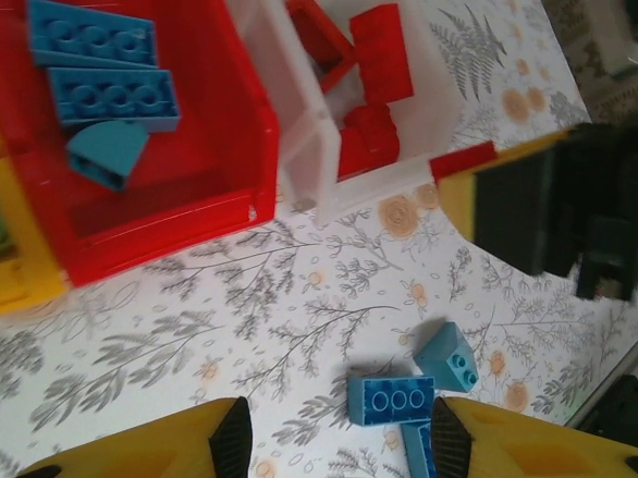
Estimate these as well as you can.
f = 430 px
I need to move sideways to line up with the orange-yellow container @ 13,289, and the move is 15.1 cm to the left.
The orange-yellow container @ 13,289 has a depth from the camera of 19.5 cm.
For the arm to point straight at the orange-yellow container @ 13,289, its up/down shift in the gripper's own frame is 2.5 cm down.
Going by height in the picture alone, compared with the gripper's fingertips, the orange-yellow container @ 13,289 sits higher.
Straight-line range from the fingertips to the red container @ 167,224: 16.9 cm.
